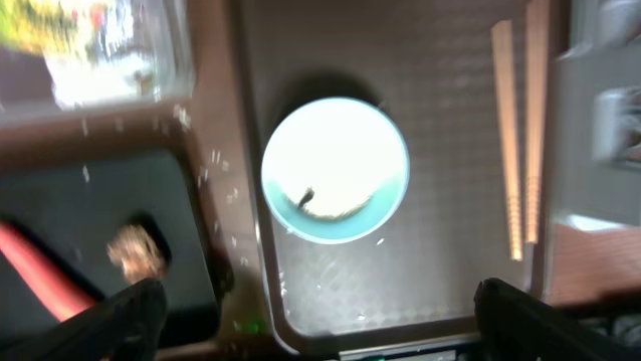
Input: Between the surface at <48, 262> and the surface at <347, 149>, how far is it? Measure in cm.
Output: 30.3
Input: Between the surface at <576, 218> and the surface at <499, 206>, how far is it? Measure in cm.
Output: 6.6
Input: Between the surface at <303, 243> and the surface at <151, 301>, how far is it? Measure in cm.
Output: 24.7
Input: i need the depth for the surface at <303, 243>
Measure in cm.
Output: 33.0
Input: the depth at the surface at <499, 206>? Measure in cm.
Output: 33.5
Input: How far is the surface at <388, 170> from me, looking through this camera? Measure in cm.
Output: 30.9
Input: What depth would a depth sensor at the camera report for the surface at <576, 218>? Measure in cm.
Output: 30.9
